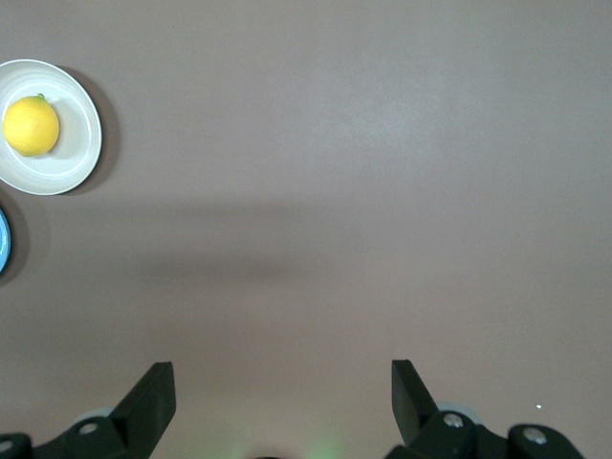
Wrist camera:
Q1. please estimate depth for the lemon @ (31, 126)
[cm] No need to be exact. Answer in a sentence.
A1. The camera is 52 cm from the lemon @ (31, 126).

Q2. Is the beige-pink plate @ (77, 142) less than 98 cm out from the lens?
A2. Yes.

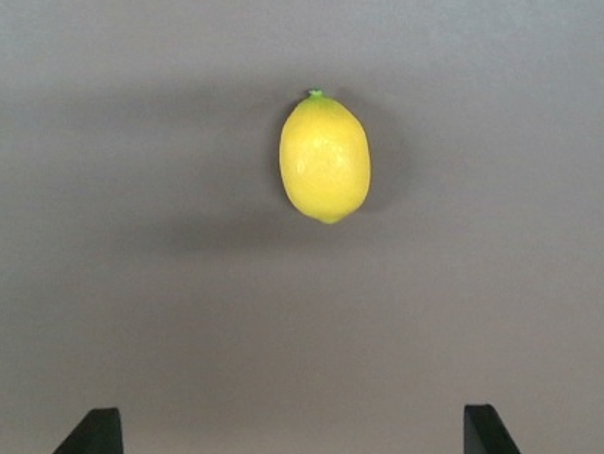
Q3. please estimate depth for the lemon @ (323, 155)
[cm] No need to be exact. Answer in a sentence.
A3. The camera is 38 cm from the lemon @ (323, 155).

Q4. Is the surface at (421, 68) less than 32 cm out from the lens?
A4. No.

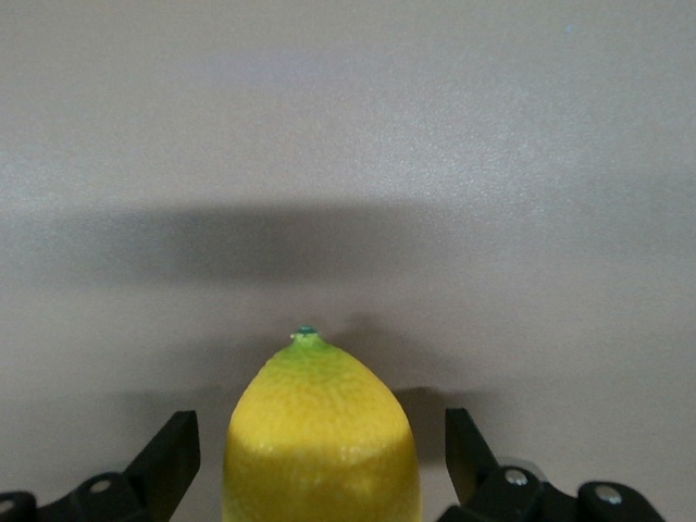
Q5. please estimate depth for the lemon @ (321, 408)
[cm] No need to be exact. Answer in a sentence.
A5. The camera is 12 cm from the lemon @ (321, 408).

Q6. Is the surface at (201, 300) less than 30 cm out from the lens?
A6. Yes.

